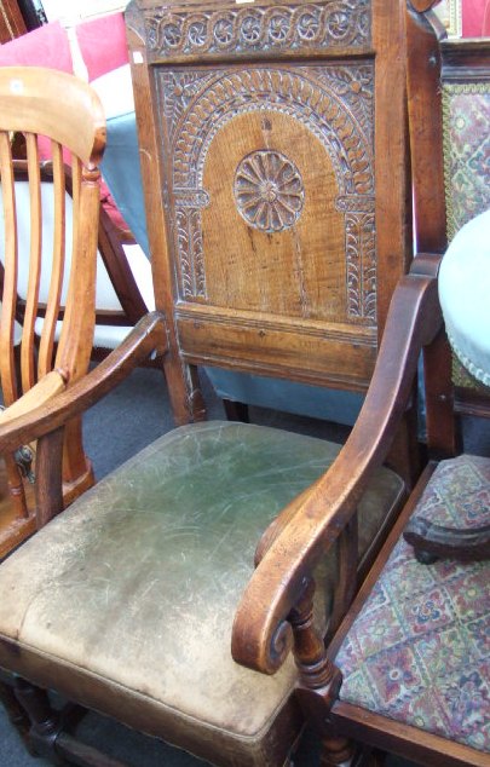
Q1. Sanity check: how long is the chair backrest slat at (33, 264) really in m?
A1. 0.41

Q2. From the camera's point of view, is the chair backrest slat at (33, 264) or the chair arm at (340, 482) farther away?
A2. chair backrest slat

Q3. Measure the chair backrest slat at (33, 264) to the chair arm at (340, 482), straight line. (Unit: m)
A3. 0.73

